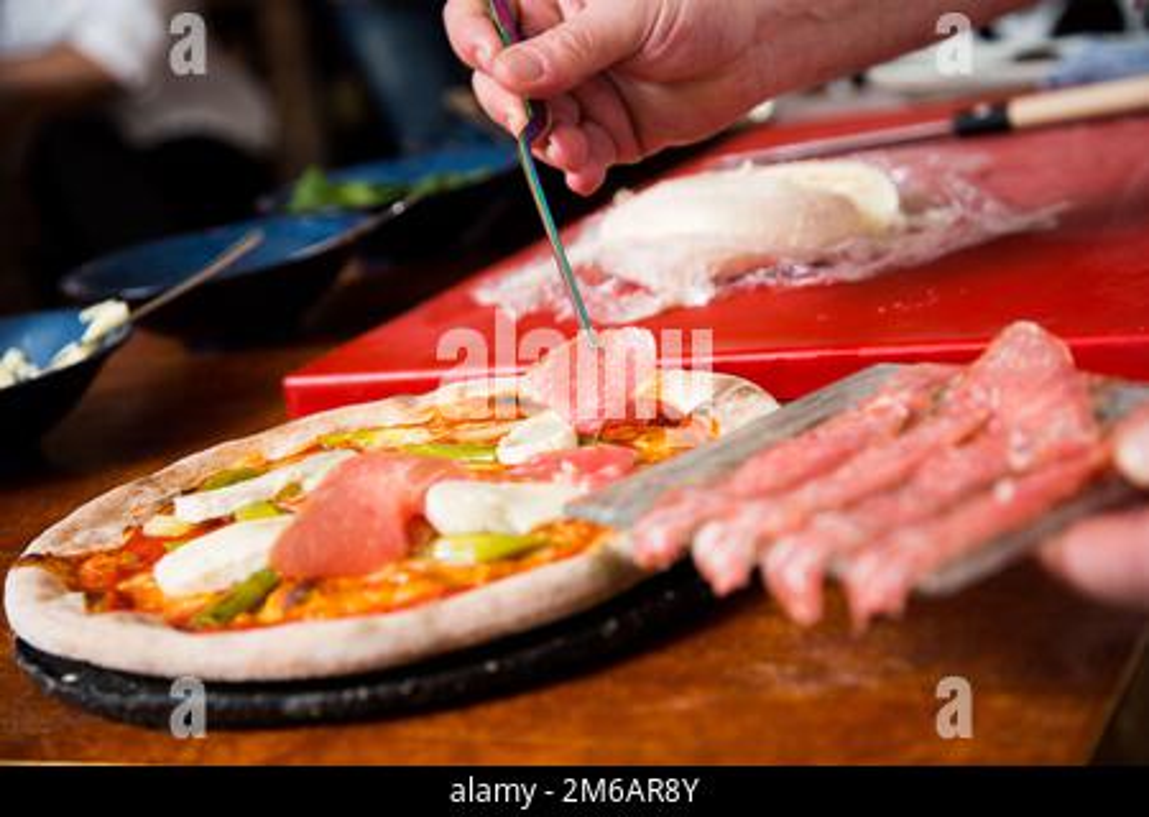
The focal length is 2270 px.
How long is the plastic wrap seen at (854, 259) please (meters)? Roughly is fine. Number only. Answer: 0.31
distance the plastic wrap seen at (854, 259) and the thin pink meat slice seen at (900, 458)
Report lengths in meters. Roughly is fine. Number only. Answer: 0.42
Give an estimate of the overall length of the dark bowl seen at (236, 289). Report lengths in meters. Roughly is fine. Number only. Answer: 0.16
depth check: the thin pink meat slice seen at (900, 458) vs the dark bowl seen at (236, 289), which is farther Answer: dark bowl
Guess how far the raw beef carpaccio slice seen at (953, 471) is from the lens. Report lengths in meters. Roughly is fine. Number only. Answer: 0.74
